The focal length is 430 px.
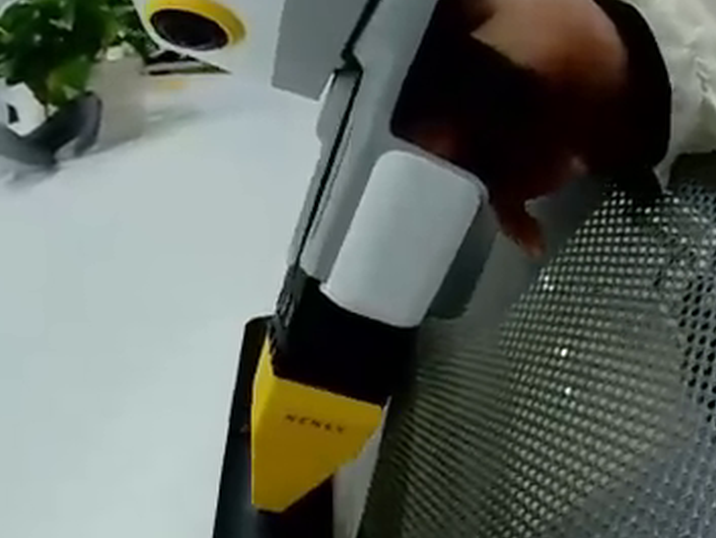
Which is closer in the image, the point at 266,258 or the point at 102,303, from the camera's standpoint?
the point at 102,303

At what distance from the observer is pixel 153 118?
0.666 metres

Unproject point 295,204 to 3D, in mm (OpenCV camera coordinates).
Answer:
(-50, -54, 350)

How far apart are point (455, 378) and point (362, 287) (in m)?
0.103

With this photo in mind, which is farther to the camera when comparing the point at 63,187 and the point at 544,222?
the point at 63,187

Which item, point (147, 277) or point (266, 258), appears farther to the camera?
point (266, 258)

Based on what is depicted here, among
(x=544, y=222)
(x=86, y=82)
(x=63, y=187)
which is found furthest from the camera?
(x=86, y=82)

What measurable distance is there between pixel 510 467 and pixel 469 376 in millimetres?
47

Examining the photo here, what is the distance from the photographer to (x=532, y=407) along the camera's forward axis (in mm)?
137

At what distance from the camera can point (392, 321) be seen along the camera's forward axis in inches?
3.66

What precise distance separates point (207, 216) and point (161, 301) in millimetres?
114

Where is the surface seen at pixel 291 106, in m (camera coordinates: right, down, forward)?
(-0.110, -0.306, 0.754)

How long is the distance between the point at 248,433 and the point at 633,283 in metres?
0.144

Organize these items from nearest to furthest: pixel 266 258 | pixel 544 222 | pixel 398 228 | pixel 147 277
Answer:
pixel 398 228 → pixel 544 222 → pixel 147 277 → pixel 266 258

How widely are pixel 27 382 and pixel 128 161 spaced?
1.195 ft

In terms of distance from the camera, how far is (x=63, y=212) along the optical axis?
0.324 metres

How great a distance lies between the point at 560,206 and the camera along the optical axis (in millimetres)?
173

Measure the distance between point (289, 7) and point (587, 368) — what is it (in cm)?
14.2

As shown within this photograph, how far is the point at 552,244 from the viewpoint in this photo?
17.0cm

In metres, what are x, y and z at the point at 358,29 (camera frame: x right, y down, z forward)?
(0.003, -0.069, 0.110)

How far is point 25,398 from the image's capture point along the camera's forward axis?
0.487 feet

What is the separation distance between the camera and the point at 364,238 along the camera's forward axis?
0.285 feet

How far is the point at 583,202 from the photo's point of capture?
16.3 cm
